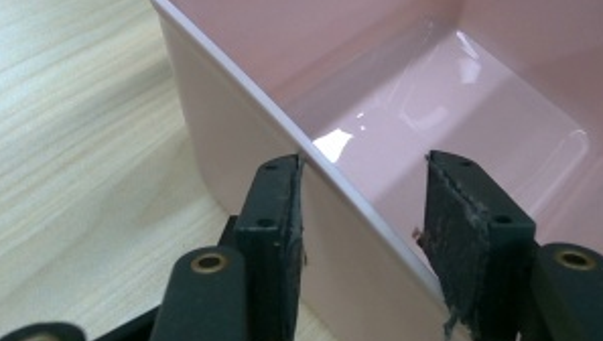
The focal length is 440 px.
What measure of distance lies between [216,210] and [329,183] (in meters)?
0.138

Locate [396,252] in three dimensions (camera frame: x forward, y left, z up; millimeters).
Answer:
(89, -19, -17)

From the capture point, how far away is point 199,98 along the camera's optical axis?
0.514ft

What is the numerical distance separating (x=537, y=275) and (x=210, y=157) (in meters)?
0.151

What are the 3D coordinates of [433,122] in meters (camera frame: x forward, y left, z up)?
(0.254, -0.078, 0.028)

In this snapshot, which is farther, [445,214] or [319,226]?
[319,226]

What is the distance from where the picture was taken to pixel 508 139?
0.255 meters

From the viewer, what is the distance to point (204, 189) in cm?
22.8

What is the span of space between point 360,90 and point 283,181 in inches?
7.16

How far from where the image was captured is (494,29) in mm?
272

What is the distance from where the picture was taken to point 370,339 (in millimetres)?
162

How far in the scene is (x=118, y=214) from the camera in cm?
21.8

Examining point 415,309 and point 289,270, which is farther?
point 415,309

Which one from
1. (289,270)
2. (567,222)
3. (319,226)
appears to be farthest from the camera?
(567,222)

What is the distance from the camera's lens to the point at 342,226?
0.346ft

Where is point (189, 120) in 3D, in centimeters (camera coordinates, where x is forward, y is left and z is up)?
(18.7, 4.6, 2.1)

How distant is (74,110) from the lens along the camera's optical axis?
0.240 meters

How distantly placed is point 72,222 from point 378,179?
0.152 m

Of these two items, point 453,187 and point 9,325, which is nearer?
point 453,187

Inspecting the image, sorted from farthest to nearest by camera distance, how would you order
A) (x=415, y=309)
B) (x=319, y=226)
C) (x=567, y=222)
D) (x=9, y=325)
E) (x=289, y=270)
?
(x=567, y=222)
(x=9, y=325)
(x=319, y=226)
(x=415, y=309)
(x=289, y=270)

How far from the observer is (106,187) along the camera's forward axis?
22.3cm

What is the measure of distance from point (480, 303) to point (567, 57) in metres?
0.231

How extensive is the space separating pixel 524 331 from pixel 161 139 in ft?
0.678
